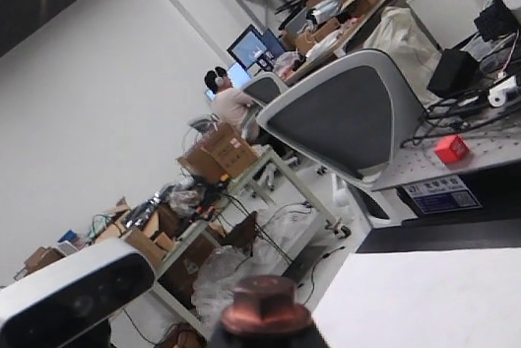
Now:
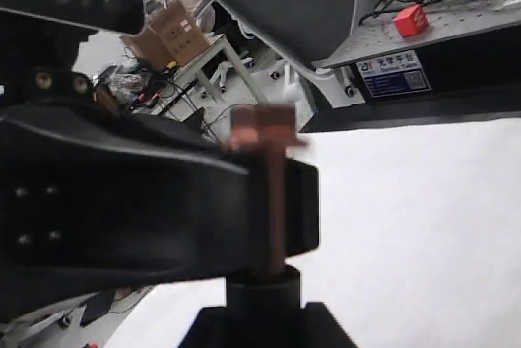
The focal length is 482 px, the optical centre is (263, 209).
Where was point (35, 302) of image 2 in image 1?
moved
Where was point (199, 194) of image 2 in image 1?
moved
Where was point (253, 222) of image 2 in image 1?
moved
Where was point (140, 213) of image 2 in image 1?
moved
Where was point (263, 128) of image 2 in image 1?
moved
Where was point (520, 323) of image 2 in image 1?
out of view
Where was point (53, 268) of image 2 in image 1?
moved
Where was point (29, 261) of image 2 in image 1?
out of view
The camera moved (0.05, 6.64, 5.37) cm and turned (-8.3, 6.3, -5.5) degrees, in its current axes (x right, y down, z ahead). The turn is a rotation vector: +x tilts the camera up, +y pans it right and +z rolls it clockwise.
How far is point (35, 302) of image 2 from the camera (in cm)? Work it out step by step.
In image 1: it moved, so can't triangulate
Estimated depth: about 12.0 cm
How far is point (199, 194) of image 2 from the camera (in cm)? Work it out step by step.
In image 1: it moved, so can't triangulate
Estimated depth: about 10.4 cm
